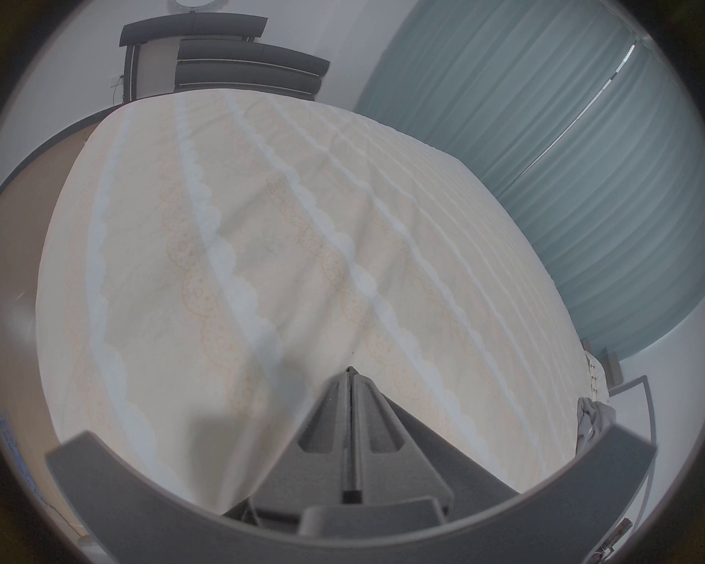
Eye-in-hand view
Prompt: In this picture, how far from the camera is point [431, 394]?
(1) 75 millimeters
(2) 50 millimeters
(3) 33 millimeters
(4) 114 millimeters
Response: (4) 114 millimeters

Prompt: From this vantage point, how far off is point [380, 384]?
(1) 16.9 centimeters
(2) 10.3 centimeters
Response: (2) 10.3 centimeters

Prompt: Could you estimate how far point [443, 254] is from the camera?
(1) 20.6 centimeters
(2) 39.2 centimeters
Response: (1) 20.6 centimeters

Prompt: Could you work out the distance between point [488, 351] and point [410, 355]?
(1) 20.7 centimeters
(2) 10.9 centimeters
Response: (2) 10.9 centimeters

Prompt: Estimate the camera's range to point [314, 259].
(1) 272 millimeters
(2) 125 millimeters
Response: (2) 125 millimeters

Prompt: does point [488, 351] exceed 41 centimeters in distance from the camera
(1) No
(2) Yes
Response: (1) No

